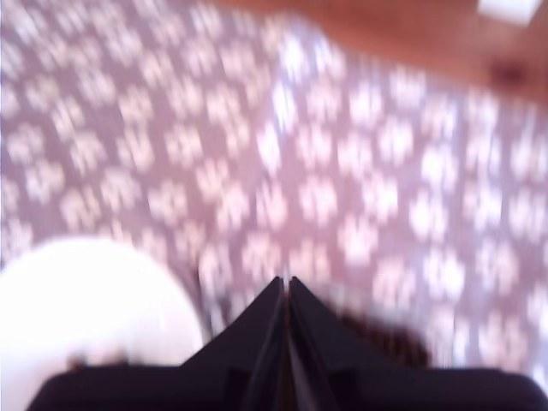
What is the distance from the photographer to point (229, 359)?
0.08 meters

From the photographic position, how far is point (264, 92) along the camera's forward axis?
0.35m

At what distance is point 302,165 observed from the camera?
0.34m

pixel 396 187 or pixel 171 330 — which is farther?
pixel 396 187

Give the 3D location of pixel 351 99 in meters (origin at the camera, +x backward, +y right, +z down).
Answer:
(-0.361, 0.066, -0.100)

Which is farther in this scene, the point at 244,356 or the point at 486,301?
the point at 486,301

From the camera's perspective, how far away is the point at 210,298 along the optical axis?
0.29 metres

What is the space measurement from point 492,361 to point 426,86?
23.9 cm

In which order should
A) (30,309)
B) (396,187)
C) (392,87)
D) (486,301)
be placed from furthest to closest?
(392,87), (396,187), (486,301), (30,309)

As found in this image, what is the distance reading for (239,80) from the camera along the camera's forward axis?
0.37 m

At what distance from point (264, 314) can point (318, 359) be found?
24mm

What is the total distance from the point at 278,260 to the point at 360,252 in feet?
0.22

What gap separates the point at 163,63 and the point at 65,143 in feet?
0.38

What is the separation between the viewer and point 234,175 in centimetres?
33.0

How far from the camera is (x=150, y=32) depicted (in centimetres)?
39.0

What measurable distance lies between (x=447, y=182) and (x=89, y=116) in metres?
0.32

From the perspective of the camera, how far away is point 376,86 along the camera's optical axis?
1.197 feet

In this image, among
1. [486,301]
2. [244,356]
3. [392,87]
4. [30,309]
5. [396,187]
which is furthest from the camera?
[392,87]

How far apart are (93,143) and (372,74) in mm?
265

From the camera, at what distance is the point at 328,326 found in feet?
0.31

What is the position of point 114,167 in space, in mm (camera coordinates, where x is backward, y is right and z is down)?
(-339, -144, -35)

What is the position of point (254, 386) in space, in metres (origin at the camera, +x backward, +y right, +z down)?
(-0.078, -0.005, 0.036)
